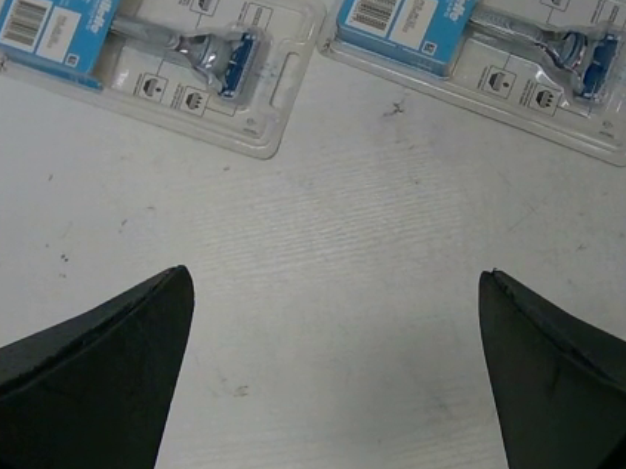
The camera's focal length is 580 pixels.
Is the barcode near (28, 12) on the left or right of the gripper as seen in the photo? Tell me briefly.
Left, as far as I can tell.
By how much should the gripper move forward to bring its tips level with the barcode near (28, 12)? Tell me briefly.
It's 22.7cm.
